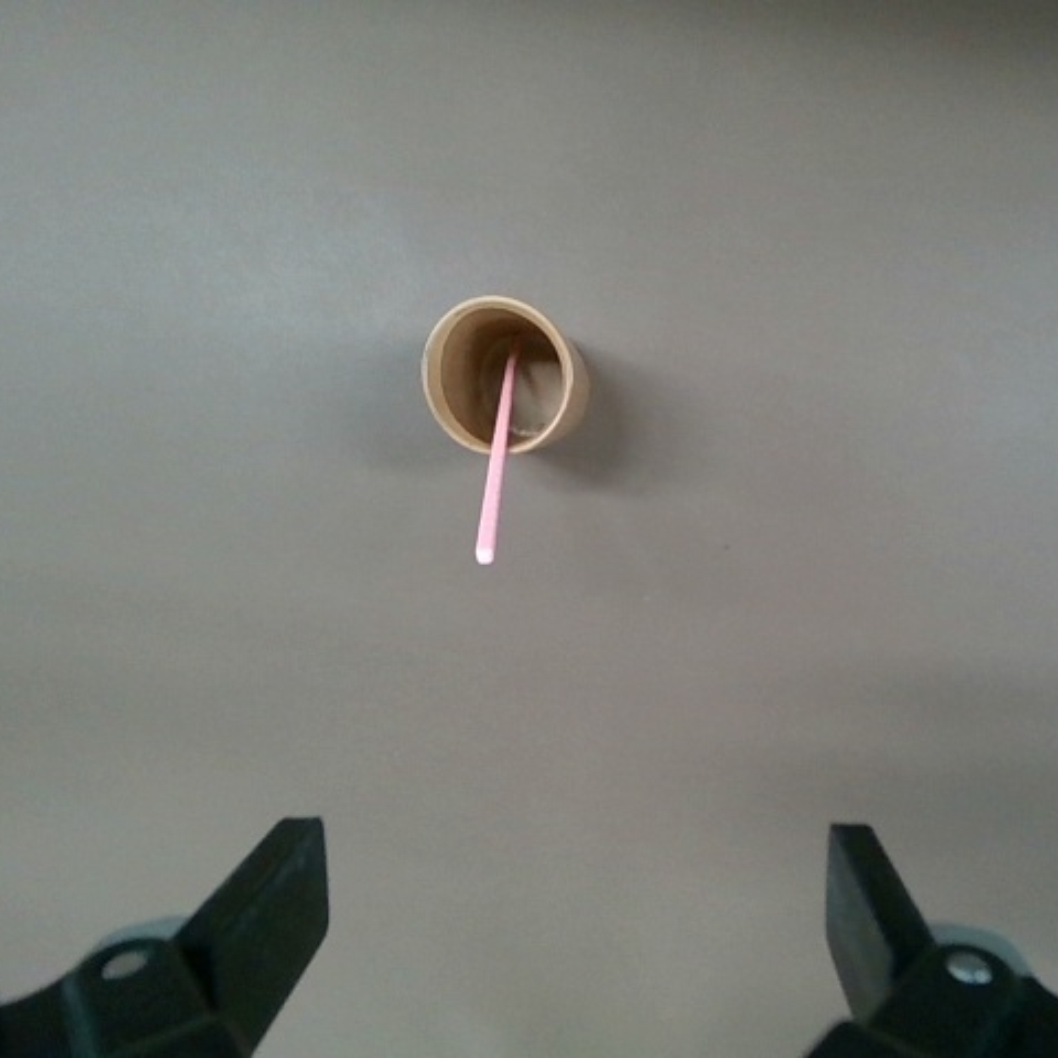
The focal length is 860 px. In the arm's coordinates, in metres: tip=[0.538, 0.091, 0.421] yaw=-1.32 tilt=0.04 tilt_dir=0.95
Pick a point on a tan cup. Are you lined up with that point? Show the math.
Tan cup: at (472, 340)
Spot straight below the gripper: (636, 566)
Error right in the image ≈ -0.091 m
Error up in the image ≈ 0.143 m
Image right, in the arm's axes = (cos(yaw), sin(yaw)) = (cos(-1.32), sin(-1.32)) = (0.248, -0.969)
Image up, in the arm's axes = (-sin(yaw), cos(yaw)) = (0.969, 0.248)
Move = error right * image right + error up * image up = -0.091 * (0.248, -0.969) + 0.143 * (0.969, 0.248) = (0.116, 0.124) m
Goal = tip + move = (0.538, 0.091) + (0.116, 0.124) = (0.654, 0.215) m
Distance to move = sqrt(0.116^2 + 0.124^2) = 0.170 m
Lined up (within 0.02 m)? 0.170 >= 0.02, so no
